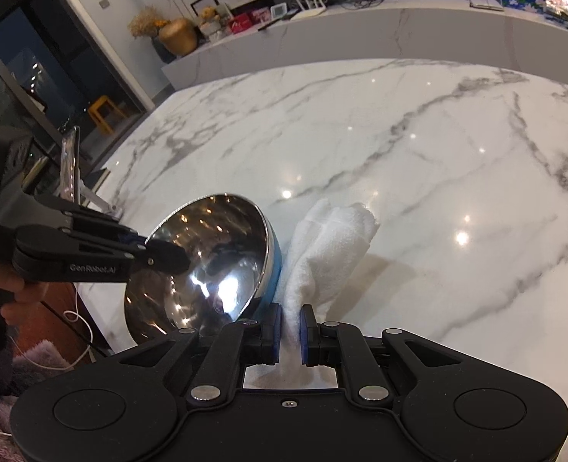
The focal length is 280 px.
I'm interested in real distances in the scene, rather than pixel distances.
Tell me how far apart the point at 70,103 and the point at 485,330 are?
3.728m

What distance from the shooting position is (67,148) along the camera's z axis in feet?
1.190

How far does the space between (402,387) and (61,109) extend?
370.5 cm

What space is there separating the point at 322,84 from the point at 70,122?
341.0 cm

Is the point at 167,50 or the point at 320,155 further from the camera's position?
the point at 167,50

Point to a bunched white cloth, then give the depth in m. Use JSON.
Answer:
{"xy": [330, 245], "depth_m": 0.147}

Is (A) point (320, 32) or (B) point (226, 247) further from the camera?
(A) point (320, 32)

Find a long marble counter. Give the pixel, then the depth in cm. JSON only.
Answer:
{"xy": [407, 27], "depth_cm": 98.5}

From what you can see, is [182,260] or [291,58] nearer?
[182,260]

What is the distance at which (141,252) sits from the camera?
19.8cm

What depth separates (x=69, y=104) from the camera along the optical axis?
7.699 ft

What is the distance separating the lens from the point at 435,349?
7.2cm

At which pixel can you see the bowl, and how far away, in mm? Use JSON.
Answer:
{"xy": [204, 260], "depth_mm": 215}

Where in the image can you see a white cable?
(75, 315)

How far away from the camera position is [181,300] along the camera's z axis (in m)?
0.206

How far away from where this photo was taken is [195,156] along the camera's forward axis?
1.450ft

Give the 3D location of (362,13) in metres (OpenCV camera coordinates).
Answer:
(0.368, -1.049, 1.046)

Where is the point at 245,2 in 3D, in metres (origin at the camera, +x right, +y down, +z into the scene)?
(-0.279, -1.615, 1.535)

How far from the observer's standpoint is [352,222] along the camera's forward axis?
15.2 cm

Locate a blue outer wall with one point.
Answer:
[277, 260]

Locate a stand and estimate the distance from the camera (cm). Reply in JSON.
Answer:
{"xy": [68, 164], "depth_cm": 36.0}

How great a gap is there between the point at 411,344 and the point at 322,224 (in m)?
0.089

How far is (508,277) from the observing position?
0.160 metres
